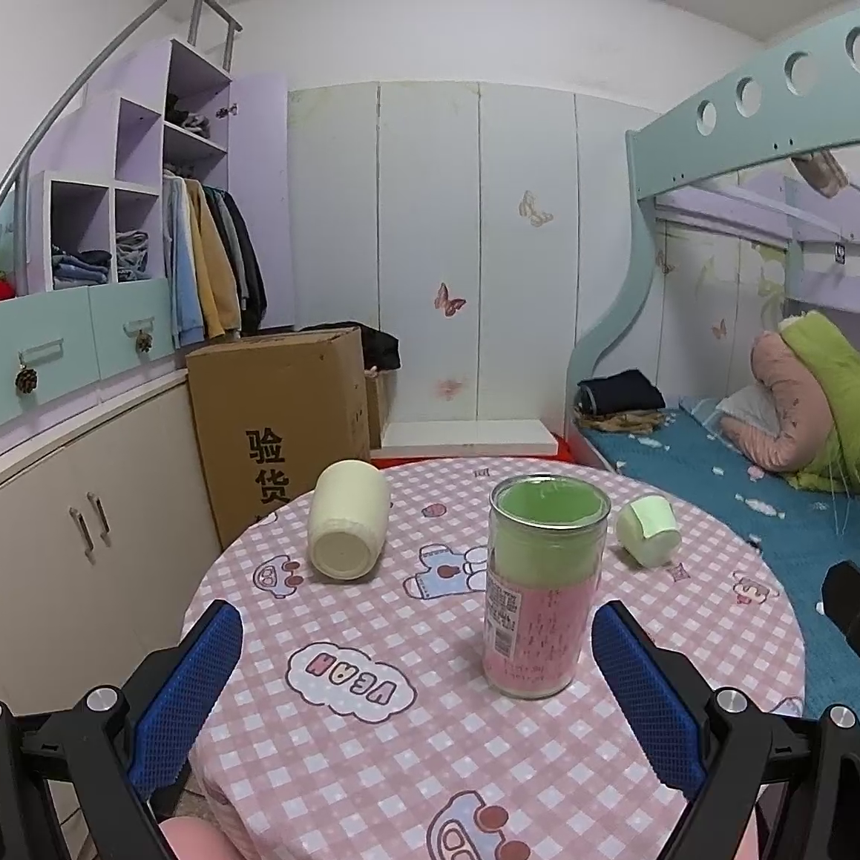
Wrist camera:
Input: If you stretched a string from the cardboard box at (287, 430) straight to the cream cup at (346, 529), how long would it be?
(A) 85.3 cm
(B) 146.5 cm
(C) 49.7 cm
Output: A
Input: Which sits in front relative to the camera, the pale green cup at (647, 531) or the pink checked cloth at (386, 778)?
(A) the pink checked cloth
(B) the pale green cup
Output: A
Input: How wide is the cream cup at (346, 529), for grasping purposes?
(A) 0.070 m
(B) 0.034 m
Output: A
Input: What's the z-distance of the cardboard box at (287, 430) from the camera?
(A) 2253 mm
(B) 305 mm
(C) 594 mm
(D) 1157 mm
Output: D
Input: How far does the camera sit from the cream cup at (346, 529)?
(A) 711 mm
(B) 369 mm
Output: B
